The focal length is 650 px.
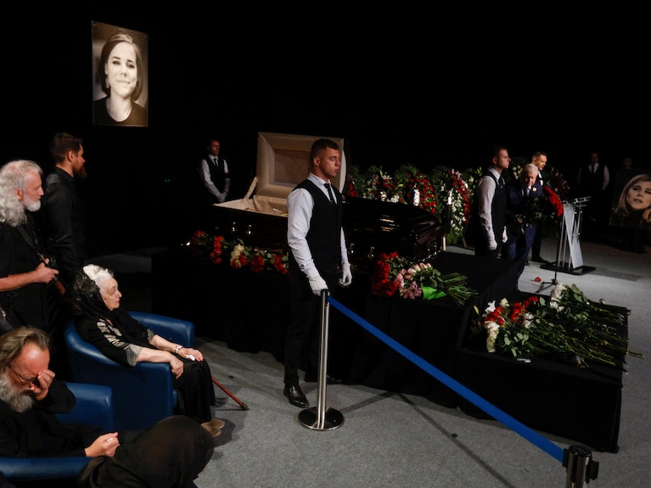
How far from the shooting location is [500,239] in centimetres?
601

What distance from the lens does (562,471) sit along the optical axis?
322cm

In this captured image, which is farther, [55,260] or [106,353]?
[55,260]

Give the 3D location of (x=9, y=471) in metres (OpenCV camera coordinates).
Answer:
(-1.02, 0.73, 2.07)

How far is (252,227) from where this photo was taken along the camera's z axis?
4.93 metres

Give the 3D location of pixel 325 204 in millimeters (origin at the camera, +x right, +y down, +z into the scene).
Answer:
(0, -222, 3694)

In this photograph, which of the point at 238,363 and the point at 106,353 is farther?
the point at 238,363

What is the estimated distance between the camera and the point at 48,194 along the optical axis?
381 cm

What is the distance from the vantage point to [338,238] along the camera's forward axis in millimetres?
3854

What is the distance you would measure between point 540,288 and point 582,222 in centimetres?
476

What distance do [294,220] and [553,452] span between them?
1.89 meters

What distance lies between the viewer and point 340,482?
9.96 feet

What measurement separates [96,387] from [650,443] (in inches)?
113

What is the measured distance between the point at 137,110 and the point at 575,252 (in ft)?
17.6

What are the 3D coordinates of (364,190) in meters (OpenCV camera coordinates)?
(0.48, -0.65, 7.93)

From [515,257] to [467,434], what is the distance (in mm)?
3331

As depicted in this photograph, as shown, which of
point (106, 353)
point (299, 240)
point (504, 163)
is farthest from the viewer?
point (504, 163)

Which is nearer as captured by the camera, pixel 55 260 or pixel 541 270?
pixel 55 260

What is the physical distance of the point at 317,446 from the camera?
3365 millimetres

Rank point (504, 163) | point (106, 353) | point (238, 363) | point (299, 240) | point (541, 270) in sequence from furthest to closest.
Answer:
point (541, 270)
point (504, 163)
point (238, 363)
point (299, 240)
point (106, 353)

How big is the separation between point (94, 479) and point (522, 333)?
2.53m

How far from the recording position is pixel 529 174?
20.4 feet

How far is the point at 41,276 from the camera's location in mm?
3199
